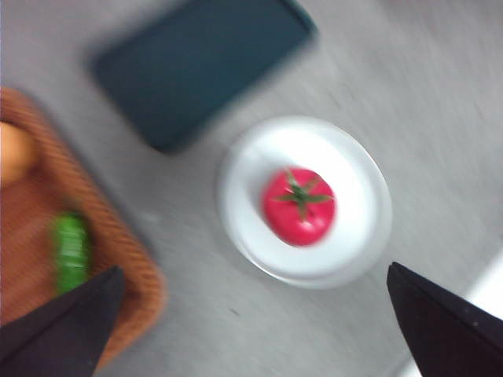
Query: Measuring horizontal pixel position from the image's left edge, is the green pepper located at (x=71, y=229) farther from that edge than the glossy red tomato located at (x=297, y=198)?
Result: no
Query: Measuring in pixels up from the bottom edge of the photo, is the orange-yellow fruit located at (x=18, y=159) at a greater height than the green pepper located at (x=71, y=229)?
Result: yes
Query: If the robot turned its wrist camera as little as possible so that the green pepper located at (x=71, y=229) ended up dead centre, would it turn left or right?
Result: left
